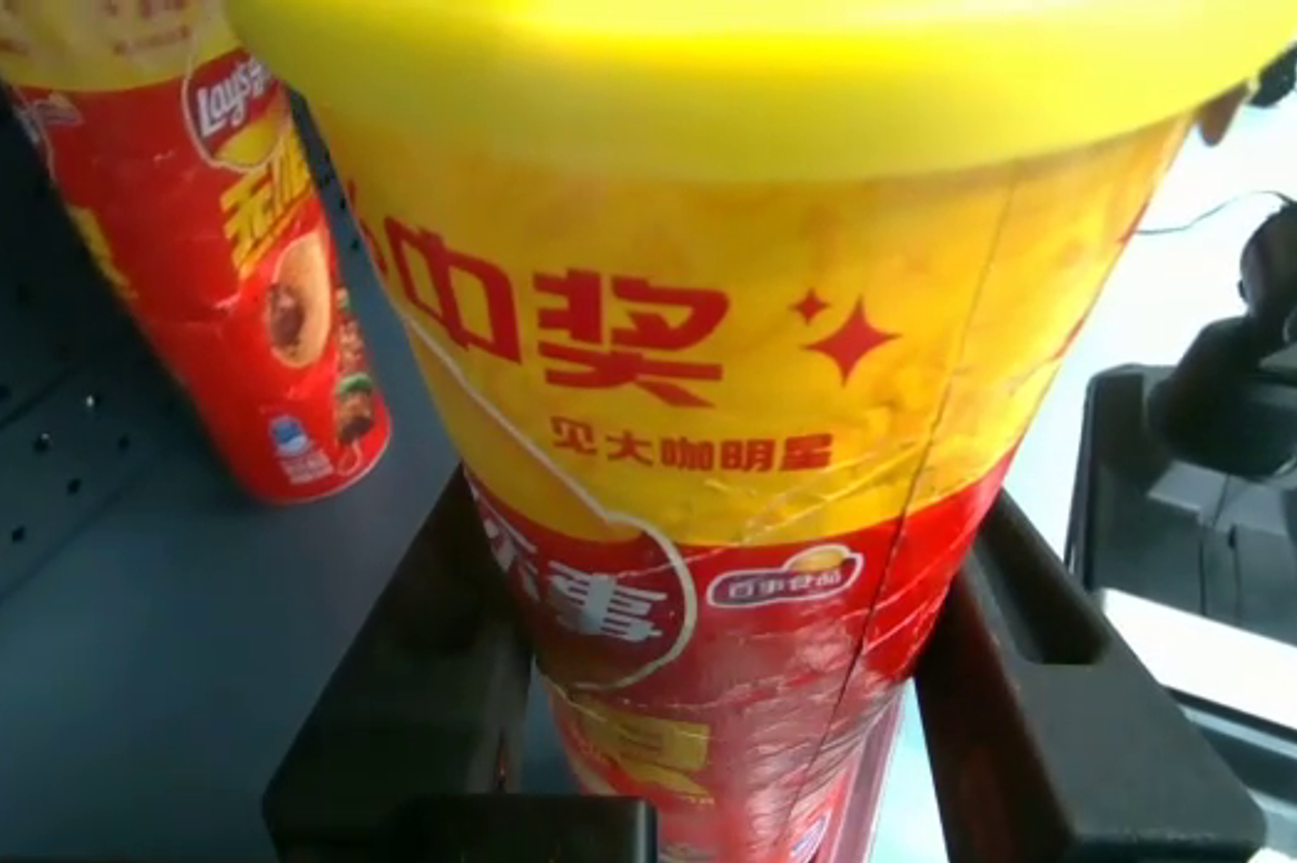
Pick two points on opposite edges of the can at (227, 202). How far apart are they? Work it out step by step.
Physical size ≈ 6.8 cm
Endpoints: (103, 271), (307, 159)
Size in pixels = sqrt((307 - 103)^2 + (271 - 159)^2) = 233 px
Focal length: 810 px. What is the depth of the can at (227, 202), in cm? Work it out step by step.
Depth = focal length * physical size / size in pixels = 810 * 6.8 / 233 = 23.6 cm
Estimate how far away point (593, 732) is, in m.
0.099
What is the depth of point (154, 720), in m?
0.274
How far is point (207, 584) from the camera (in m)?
0.310
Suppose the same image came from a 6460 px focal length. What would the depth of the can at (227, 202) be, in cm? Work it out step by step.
Depth = focal length * physical size / size in pixels = 6460 * 6.8 / 233 = 188.5 cm
